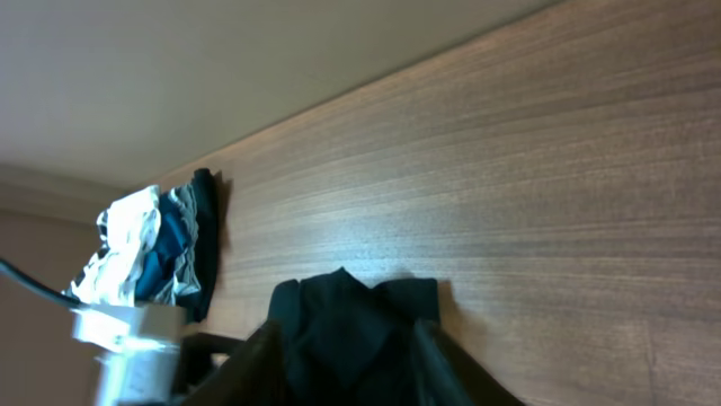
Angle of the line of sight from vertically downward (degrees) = 41 deg
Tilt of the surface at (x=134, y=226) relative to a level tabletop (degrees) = 10 deg
